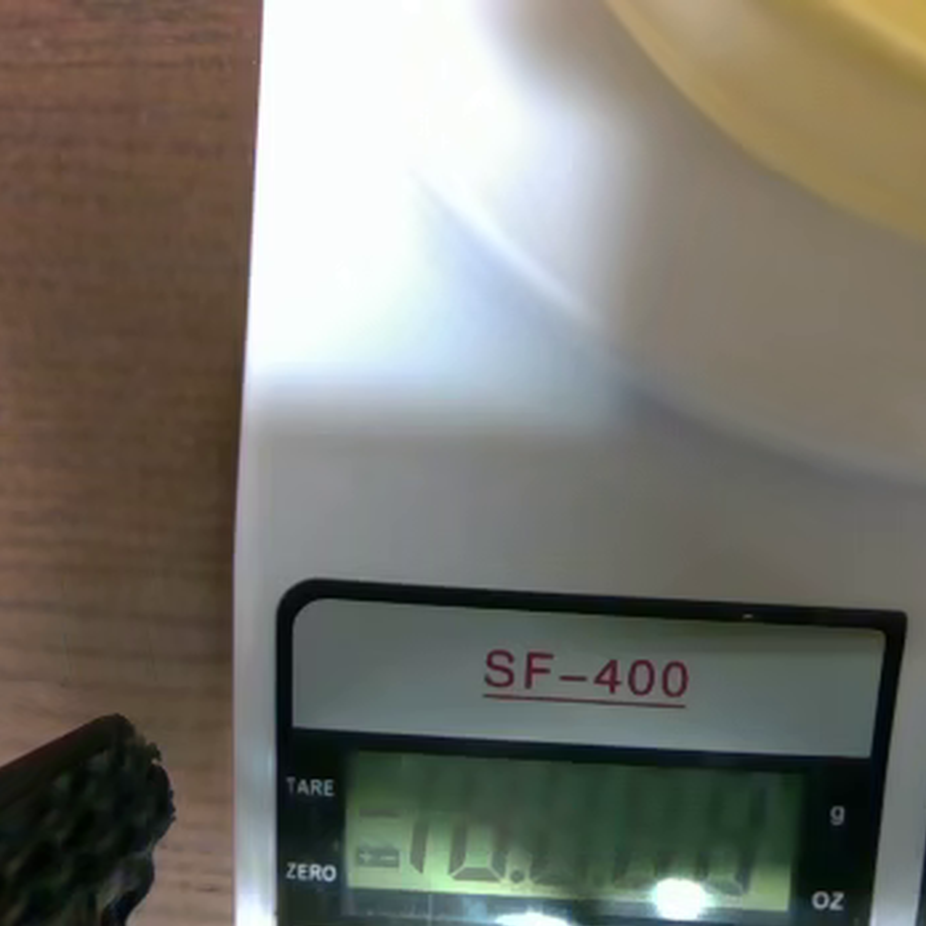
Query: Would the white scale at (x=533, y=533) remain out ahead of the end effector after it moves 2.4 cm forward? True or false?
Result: false
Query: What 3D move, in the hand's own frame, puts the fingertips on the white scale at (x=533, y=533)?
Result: 0.4 cm to the left, then 2.6 cm up, then 1.0 cm forward
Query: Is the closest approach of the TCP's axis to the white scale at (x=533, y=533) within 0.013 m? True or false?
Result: false
